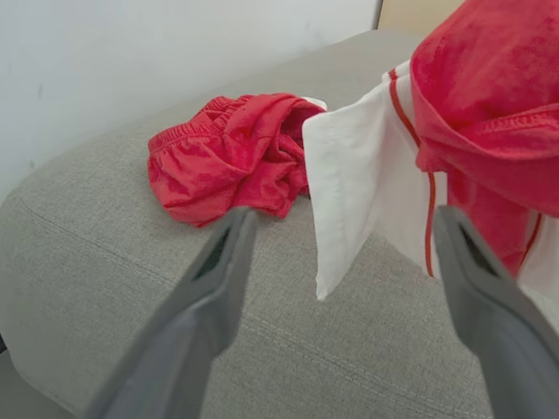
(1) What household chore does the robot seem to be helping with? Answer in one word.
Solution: Laundry
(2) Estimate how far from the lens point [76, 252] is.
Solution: Approximately 39.6 cm.
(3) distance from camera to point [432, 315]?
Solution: Approximately 32.7 cm.
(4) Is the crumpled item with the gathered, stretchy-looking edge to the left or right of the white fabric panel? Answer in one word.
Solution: Left
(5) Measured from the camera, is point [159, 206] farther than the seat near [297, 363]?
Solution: Yep.
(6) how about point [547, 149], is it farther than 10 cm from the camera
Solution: Yep.
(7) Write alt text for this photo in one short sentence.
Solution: Two dark gripper fingers reach towards red and white clothing on a grey upholstered surface.
